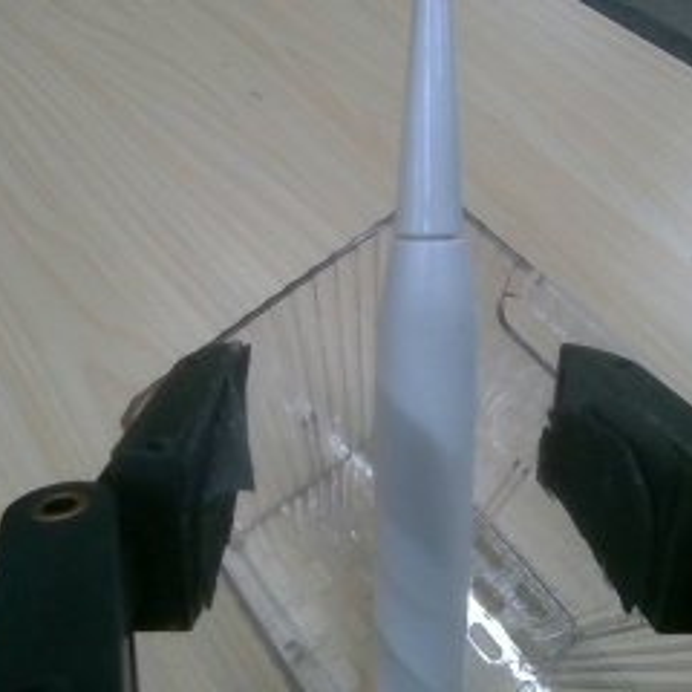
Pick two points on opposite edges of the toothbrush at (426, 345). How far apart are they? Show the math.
True span ≈ 2.0 cm
Endpoints: (379, 345), (474, 345)
Span in the image = 474 − 379 = 95 px
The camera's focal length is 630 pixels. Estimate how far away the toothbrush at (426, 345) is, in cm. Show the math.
Depth = focal length × true span / span in the image = 630 × 2.0 / 95 = 13.3 cm
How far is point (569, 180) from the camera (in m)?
0.303
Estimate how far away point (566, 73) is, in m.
0.342
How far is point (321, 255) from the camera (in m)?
0.282
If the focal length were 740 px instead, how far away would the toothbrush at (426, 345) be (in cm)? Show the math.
Depth = focal length × true span / span in the image = 740 × 2.0 / 95 = 15.6 cm
